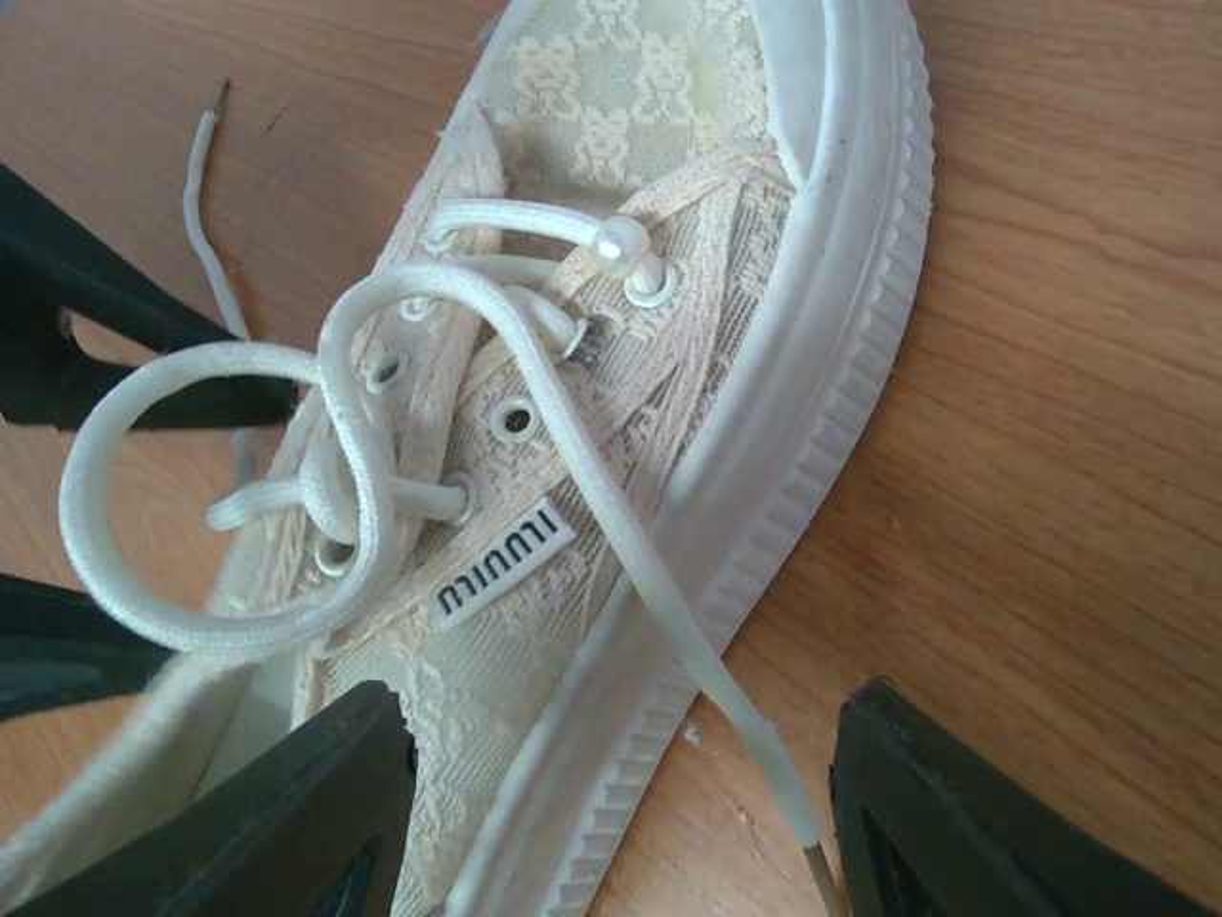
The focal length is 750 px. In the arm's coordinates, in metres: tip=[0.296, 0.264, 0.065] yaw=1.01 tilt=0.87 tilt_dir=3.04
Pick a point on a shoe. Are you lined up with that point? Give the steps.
Shoe: at (596, 383)
Spot straight below the gripper: (754, 715)
Gap right in the image: about -0.009 m
Gap up in the image: about 0.051 m
Image right, in the arm's axes = (cos(yaw), sin(yaw)) = (cos(1.01), sin(1.01)) = (0.532, 0.847)
Image up, in the arm's axes = (-sin(yaw), cos(yaw)) = (-0.847, 0.532)
Move = gap right * image right + gap up * image up = -0.009 * (0.532, 0.847) + 0.051 * (-0.847, 0.532) = (-0.048, 0.020) m
New position = tip + move = (0.296, 0.264) + (-0.048, 0.020) = (0.248, 0.284) m
Length of the move = sqrt((-0.048)^2 + 0.020^2) = 0.052 m
Lined up (within 0.02 m)? 0.052 >= 0.02, so no
